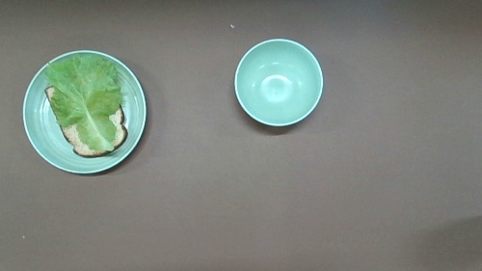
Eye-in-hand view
Operator: In normalised coordinates running from -1 at the right edge to +1 at the left edge, is the green plate at (44, 133)'s horizontal coordinate negative or positive?
Robot: positive
Operator: Assuming x increases rightward, does the green plate at (44, 133) have a larger x-coordinate than the image's centre pixel?
Robot: no
